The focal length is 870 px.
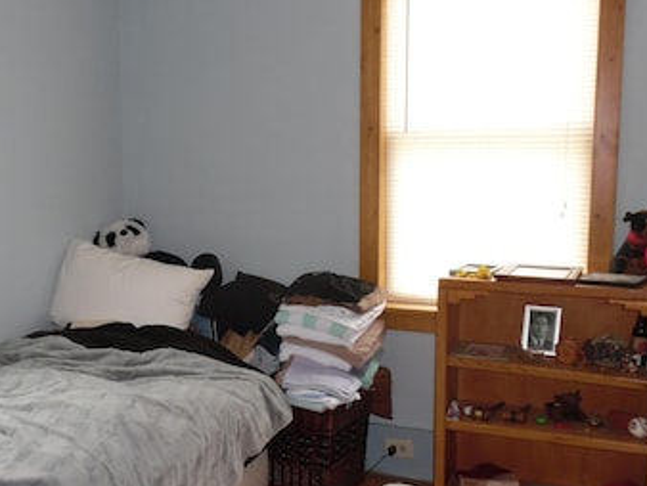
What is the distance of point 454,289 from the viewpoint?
127 inches

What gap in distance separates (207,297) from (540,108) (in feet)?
5.10

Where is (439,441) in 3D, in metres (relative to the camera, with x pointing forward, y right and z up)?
(3.27, 0.43, -0.74)

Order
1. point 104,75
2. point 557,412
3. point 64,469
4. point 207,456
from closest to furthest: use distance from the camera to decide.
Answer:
point 64,469 < point 207,456 < point 557,412 < point 104,75

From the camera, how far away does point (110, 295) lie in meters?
3.58

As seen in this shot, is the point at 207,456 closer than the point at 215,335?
Yes

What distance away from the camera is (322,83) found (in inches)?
147

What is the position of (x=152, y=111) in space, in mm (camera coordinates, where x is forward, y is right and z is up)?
(4064, -809, 619)

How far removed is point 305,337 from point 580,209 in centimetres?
116

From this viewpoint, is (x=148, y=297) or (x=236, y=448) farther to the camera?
(x=148, y=297)

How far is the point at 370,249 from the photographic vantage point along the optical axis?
3.71 meters

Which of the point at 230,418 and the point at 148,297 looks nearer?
the point at 230,418

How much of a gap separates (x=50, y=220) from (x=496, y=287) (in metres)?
1.87

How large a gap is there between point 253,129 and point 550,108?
1244mm

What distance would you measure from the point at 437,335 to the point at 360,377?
36 centimetres

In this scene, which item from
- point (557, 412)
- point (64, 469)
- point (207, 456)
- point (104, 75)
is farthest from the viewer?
point (104, 75)

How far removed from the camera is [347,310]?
3328 mm

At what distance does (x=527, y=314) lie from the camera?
3291mm

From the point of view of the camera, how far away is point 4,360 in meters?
3.17

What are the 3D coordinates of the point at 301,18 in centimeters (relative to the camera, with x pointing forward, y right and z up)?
(376, -10, 96)

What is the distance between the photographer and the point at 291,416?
128 inches

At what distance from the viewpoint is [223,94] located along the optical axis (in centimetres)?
392

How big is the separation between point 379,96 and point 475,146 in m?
0.44
